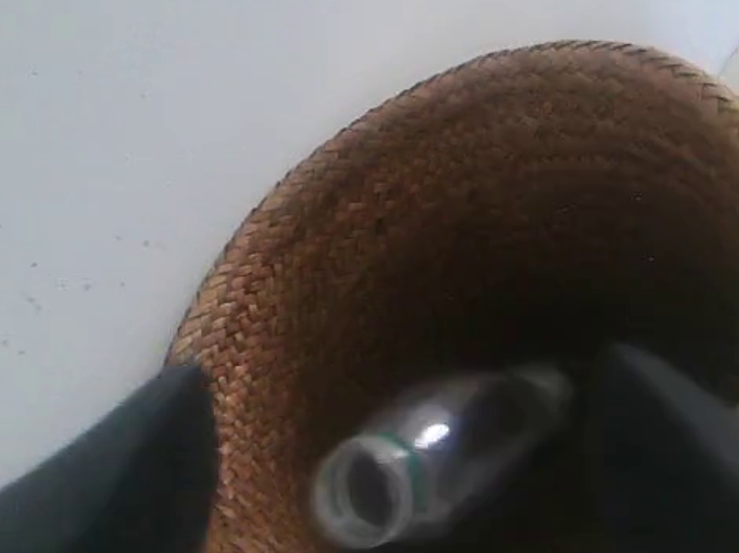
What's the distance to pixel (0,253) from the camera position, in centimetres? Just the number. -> 33.1
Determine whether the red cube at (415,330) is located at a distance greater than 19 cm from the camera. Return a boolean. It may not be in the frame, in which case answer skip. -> skip
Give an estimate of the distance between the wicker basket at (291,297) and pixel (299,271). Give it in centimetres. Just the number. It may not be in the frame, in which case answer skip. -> 1.4
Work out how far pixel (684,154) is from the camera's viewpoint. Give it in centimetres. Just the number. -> 31.0
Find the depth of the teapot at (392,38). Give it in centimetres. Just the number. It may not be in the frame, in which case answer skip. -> skip
